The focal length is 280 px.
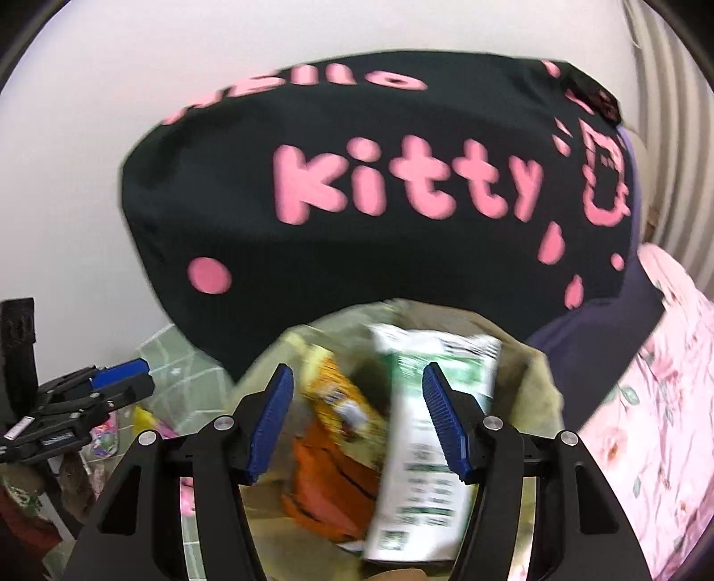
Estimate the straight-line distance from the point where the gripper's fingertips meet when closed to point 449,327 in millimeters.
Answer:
88

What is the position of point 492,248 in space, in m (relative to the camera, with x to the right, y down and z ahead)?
(0.140, -0.054, 0.258)

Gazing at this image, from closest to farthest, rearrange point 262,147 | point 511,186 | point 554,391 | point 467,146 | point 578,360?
point 554,391
point 262,147
point 467,146
point 511,186
point 578,360

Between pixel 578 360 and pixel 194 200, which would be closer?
pixel 194 200

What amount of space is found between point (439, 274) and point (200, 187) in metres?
0.228

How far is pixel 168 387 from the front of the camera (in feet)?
0.916

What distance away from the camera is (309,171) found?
20.0 centimetres

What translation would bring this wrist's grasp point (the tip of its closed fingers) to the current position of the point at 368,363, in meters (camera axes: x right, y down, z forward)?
(0.008, 0.013, 0.088)

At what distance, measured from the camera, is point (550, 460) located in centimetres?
5.7

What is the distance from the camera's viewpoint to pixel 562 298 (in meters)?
0.412

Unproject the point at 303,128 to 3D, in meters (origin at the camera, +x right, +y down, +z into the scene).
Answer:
(-0.044, -0.142, 0.193)

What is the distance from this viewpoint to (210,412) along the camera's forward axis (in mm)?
254

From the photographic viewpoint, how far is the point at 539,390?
135 mm

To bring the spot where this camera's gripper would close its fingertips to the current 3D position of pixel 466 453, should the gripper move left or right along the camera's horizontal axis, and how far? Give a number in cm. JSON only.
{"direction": "right", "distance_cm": 3.0}

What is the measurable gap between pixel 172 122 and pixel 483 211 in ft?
1.054

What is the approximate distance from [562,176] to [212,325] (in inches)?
17.68

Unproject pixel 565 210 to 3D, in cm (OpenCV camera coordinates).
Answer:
(29.8, -12.9, 29.7)

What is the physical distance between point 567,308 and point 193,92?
69.1 cm

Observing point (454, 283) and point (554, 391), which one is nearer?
point (554, 391)

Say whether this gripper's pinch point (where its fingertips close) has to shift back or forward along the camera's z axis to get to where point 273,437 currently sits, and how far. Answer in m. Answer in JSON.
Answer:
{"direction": "back", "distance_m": 0.047}

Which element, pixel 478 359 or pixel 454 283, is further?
pixel 454 283

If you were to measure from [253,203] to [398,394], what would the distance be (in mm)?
176

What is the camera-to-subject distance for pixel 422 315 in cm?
20.1

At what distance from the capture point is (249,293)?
0.225 metres

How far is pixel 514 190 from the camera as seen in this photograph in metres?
0.241

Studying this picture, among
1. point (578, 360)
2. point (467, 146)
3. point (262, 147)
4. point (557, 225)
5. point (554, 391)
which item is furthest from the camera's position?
point (578, 360)

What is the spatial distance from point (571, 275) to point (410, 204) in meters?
0.392
